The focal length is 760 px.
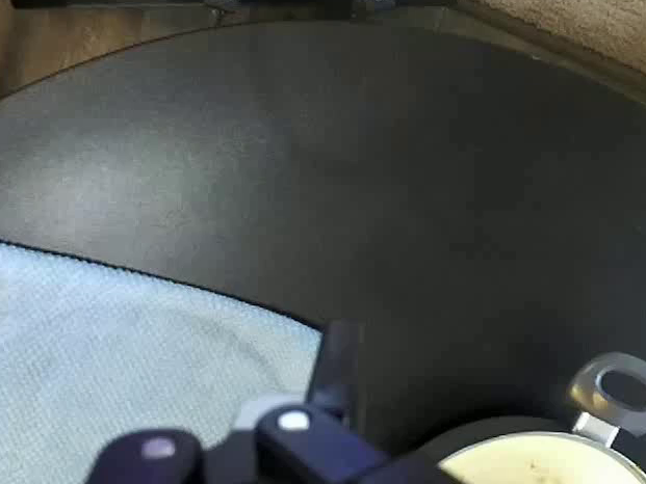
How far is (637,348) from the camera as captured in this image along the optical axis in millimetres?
619

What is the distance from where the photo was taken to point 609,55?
137.5cm

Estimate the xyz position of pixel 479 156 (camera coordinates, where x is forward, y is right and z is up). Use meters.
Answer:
(0.596, 0.123, 0.068)

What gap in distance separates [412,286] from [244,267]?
0.426 feet

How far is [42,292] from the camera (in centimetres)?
57.8

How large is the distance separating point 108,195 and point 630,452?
473 millimetres

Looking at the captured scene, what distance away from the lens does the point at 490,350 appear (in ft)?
2.00

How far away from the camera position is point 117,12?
1.31 meters

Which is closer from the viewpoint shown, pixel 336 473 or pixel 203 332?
pixel 336 473

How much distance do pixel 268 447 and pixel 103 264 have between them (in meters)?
0.49

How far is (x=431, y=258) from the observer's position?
23.61 inches

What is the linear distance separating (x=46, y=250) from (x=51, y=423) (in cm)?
12.7

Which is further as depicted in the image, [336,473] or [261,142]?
[261,142]

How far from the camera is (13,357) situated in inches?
22.87

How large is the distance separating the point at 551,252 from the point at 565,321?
59mm

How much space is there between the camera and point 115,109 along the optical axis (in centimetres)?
57.6

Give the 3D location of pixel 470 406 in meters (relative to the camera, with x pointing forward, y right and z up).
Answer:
(0.612, 0.121, -0.136)

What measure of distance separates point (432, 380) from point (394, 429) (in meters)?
0.05

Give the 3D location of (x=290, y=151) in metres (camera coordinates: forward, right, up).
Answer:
(0.586, -0.023, 0.068)

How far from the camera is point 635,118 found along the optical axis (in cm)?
60.2

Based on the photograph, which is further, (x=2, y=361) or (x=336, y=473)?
(x=2, y=361)
